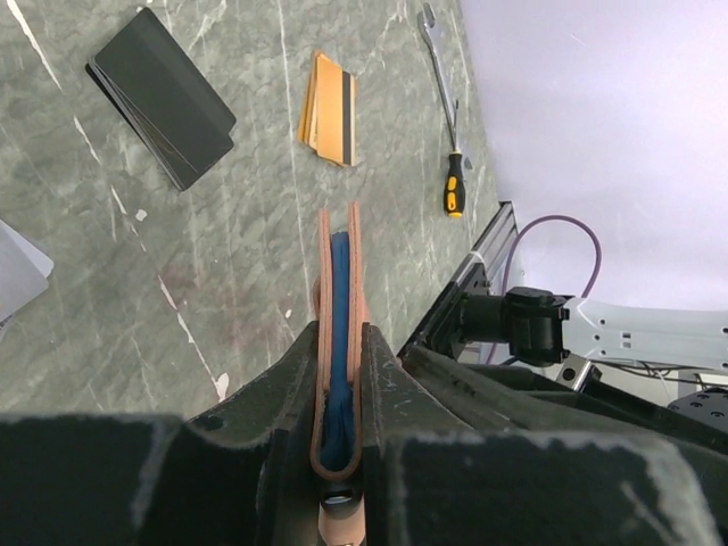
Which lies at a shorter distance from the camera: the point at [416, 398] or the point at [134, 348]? the point at [416, 398]
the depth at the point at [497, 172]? 33 in
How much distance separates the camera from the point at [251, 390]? 4 in
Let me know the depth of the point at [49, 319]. 10 in
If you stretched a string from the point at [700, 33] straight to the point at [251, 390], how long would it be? 30 in
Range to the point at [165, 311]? 12 in
